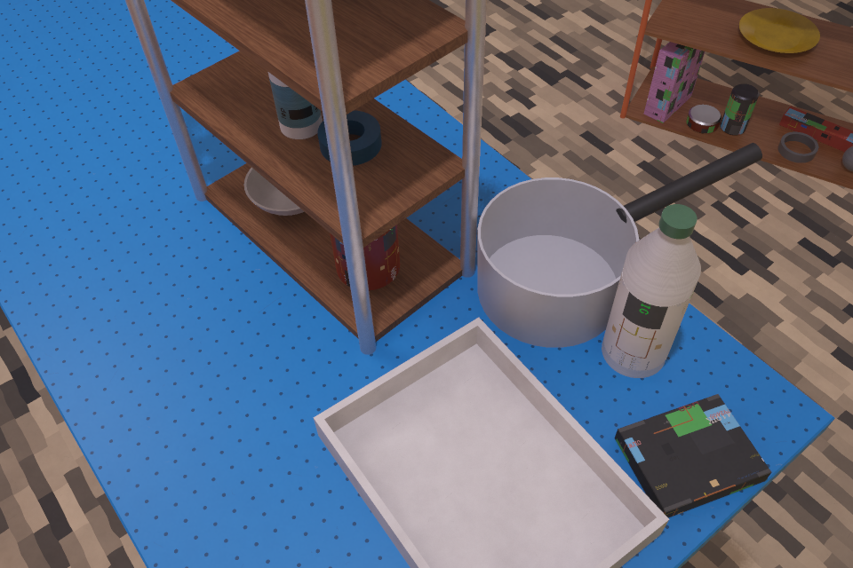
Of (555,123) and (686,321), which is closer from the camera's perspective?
(686,321)

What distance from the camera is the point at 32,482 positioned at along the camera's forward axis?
1.502 m

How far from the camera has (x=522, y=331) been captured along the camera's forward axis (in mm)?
842

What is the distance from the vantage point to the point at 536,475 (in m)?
0.757

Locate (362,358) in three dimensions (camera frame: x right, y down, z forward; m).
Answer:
(-0.069, 0.081, 0.849)

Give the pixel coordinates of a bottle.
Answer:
(652,295)

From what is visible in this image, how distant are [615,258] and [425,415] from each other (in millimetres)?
290

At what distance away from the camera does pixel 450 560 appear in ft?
2.322

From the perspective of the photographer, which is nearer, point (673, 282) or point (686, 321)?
point (673, 282)

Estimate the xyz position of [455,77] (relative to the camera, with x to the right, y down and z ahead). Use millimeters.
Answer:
(83, -597, 2254)

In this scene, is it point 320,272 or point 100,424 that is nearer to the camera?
point 100,424

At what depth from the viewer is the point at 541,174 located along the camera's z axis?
1999mm

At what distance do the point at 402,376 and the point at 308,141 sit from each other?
26.4 centimetres

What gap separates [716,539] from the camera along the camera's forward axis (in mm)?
1406

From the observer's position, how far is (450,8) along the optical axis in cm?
247.4

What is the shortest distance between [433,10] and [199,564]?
0.540m

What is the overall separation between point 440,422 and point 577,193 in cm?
30.6

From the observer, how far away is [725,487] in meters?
0.726

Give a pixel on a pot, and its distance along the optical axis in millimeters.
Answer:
[569,251], 932 millimeters
